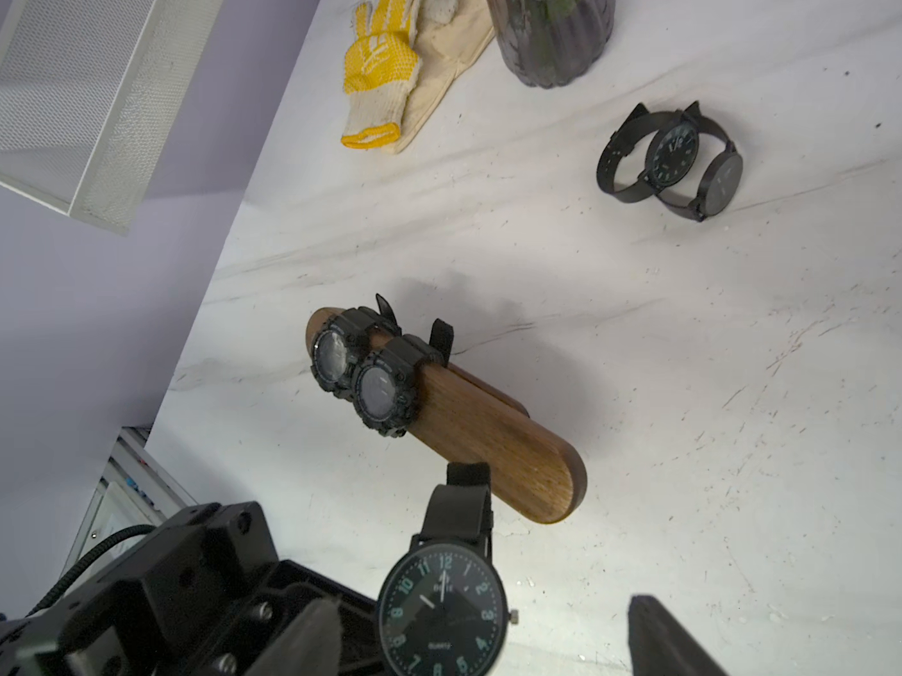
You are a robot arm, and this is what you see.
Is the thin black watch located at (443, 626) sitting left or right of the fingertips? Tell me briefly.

Going by the photo, left.

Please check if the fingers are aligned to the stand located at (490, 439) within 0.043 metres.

no

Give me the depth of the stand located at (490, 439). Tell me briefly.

0.28 metres or so.

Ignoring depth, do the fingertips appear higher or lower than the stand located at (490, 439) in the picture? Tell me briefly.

The fingertips are lower in the picture.

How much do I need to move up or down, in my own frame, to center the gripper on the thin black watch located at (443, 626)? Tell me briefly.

0.03 metres down.

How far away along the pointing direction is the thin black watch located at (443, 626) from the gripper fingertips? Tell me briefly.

Close to 0.02 metres.

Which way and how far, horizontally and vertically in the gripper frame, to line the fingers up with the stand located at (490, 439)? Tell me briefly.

Move the gripper 0.01 metres right and 0.07 metres down.

